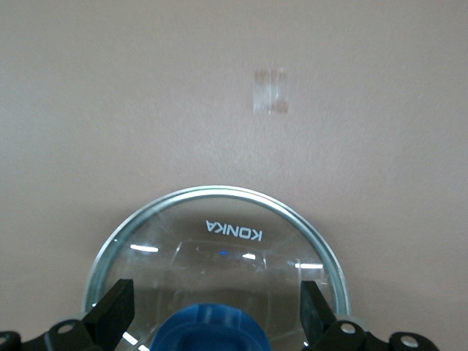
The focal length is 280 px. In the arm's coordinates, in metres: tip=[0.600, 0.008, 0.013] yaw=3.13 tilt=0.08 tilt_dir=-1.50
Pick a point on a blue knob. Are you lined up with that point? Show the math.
Blue knob: pixel (212, 333)
Where the gripper would land: (218, 285)
Error right in the picture: about -0.001 m
Error up in the picture: about -0.010 m
Picture right, in the arm's axes = (cos(yaw), sin(yaw)) = (cos(3.13), sin(3.13)) = (-1.000, 0.012)
Picture up, in the arm's axes = (-sin(yaw), cos(yaw)) = (-0.012, -1.000)
Move = error right * picture right + error up * picture up = -0.001 * (-1.000, 0.012) + (-0.010) * (-0.012, -1.000) = (0.001, 0.010) m
Goal = tip + move = (0.600, 0.008) + (0.001, 0.010) = (0.601, 0.018) m
Distance to move = sqrt(0.001^2 + 0.010^2) = 0.010 m
Lined up (within 0.02 m)? 0.010 < 0.02, so yes
